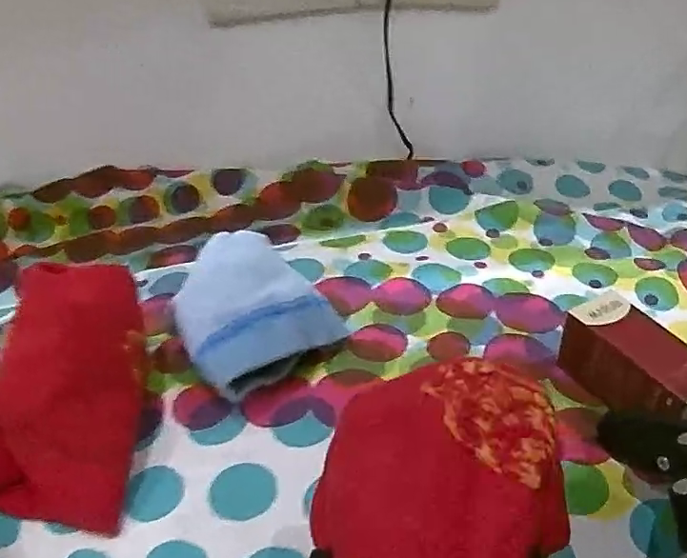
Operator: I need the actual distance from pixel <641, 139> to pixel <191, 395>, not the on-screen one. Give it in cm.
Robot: 35.2 centimetres
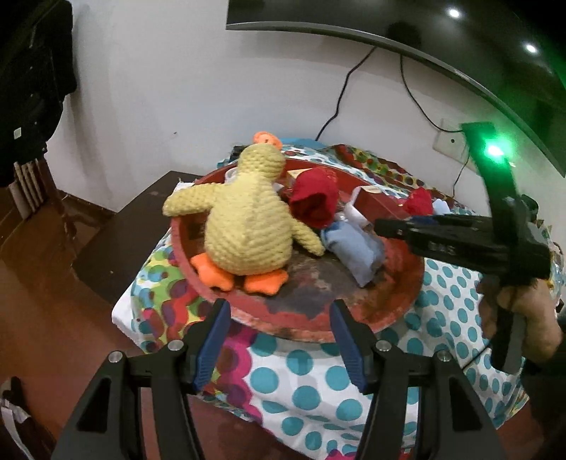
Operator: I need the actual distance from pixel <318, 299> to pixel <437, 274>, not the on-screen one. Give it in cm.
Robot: 20.0 centimetres
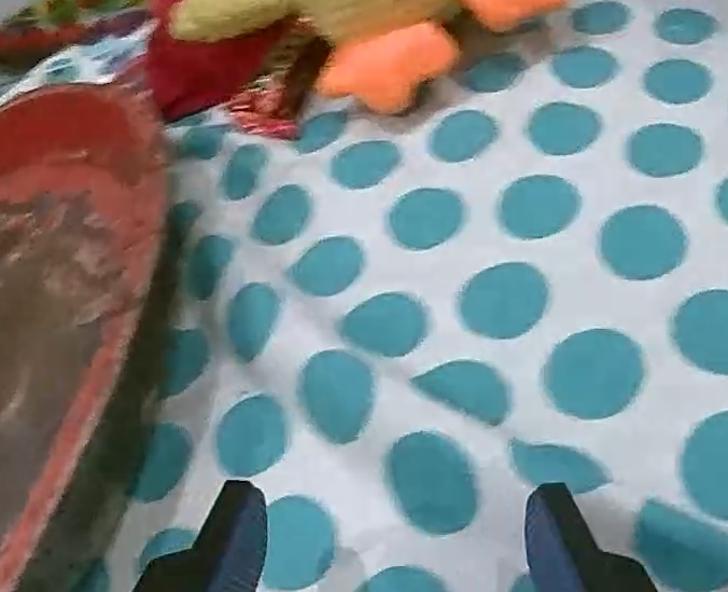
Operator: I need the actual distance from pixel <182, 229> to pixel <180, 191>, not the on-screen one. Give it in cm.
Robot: 2.7 centimetres
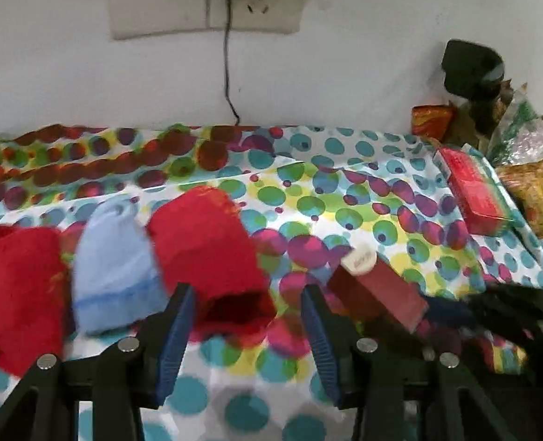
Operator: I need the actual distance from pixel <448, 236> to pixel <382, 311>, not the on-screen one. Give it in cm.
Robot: 13.2 centimetres
